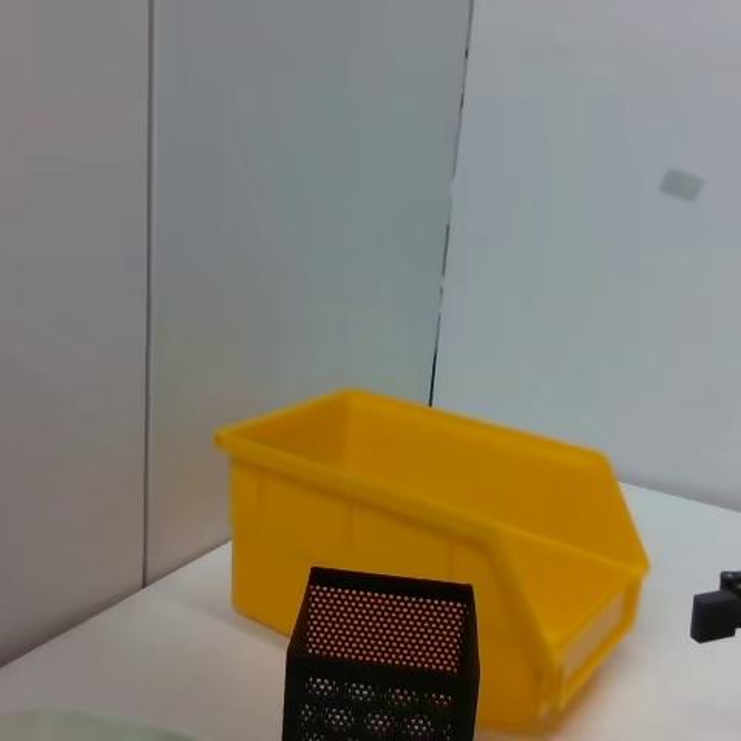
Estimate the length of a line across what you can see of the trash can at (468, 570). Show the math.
Physical size ≈ 23.7 cm
Edges: (232, 508), (635, 615)
Size in the image = √((635 − 232)² + (615 − 508)²) = 417 px
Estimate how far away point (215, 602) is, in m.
0.597
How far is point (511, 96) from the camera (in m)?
0.833
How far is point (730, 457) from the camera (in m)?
0.808
